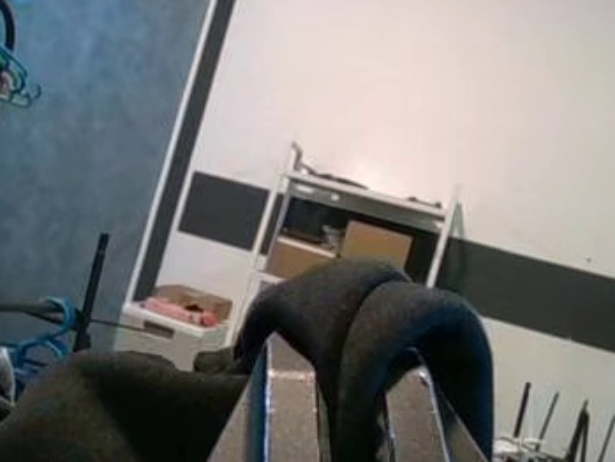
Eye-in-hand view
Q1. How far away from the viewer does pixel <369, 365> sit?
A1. I'd estimate 9.2 centimetres.

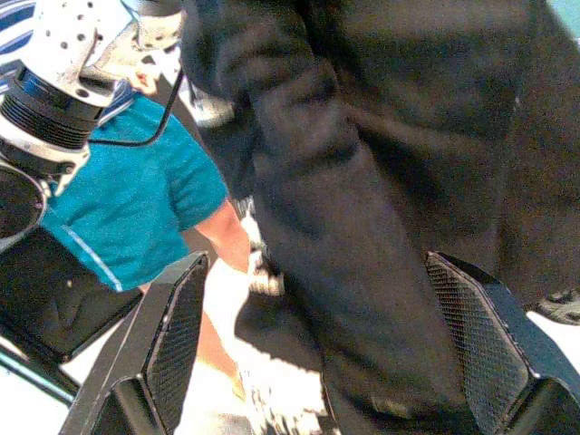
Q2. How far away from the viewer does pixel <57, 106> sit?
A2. I'd estimate 25.4 centimetres.

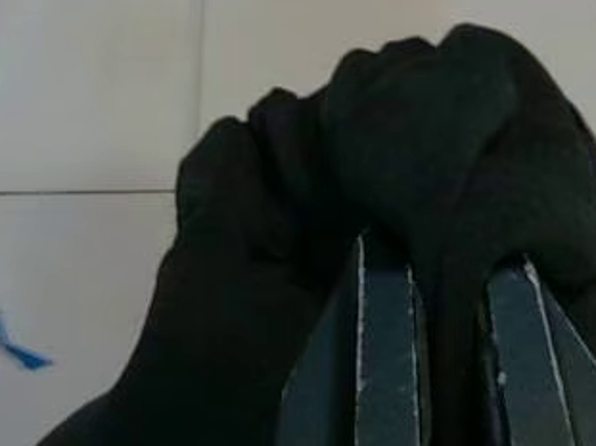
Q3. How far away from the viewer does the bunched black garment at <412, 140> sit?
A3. I'd estimate 10.7 centimetres.

